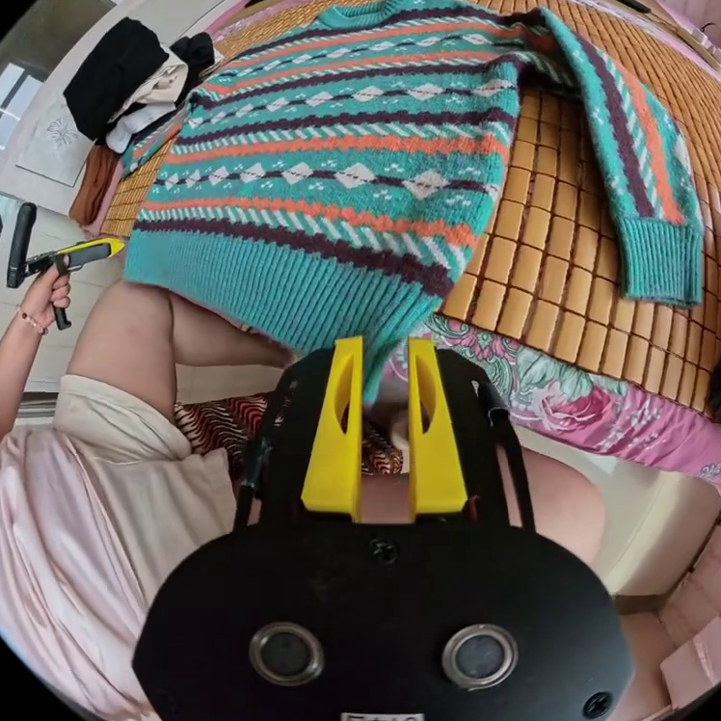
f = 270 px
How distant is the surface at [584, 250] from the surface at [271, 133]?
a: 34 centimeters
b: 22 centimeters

a

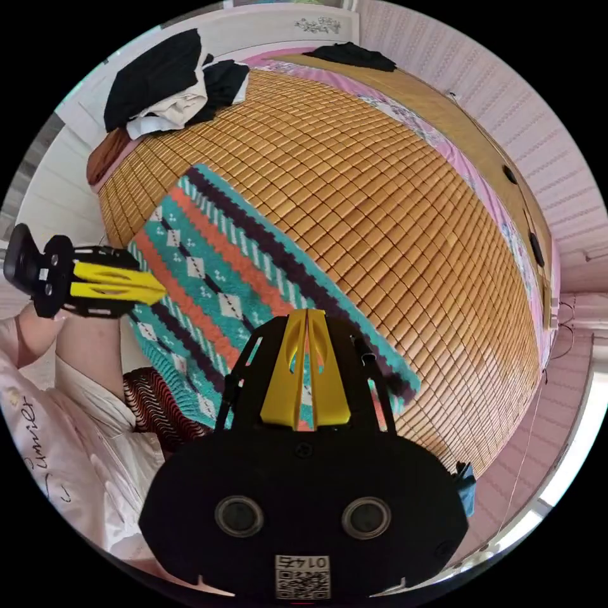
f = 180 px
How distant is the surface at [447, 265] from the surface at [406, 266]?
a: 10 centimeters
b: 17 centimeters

a

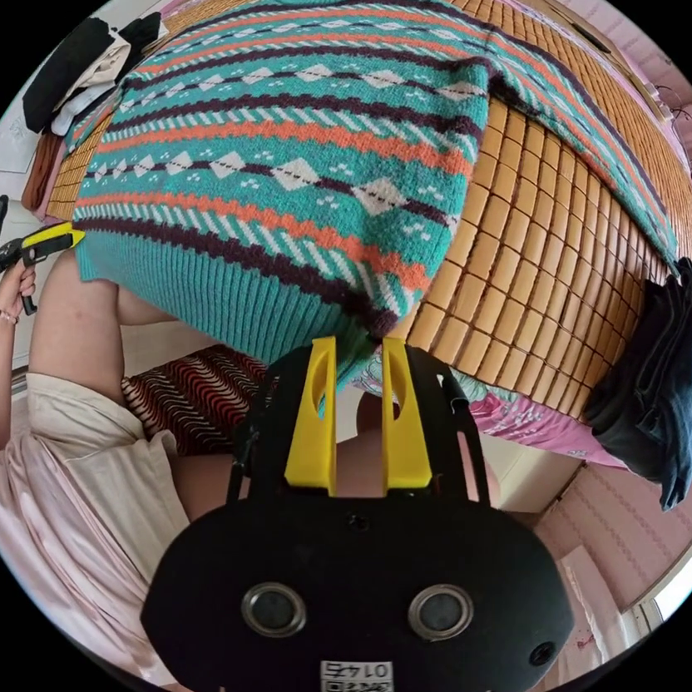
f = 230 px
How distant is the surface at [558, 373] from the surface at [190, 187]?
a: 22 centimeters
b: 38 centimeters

b

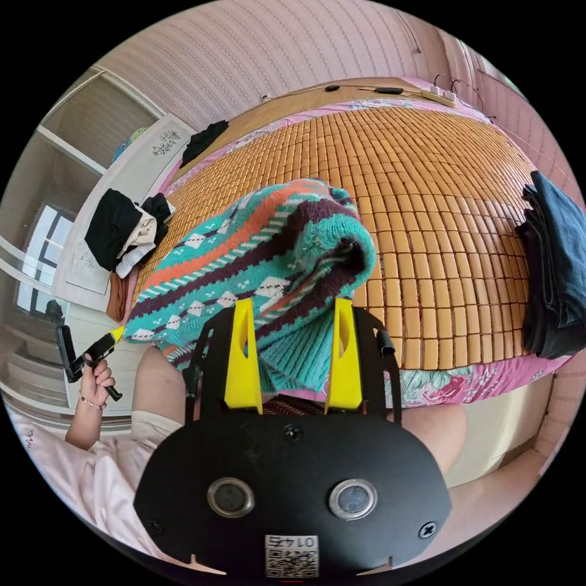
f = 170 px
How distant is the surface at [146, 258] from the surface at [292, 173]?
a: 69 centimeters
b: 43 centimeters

a

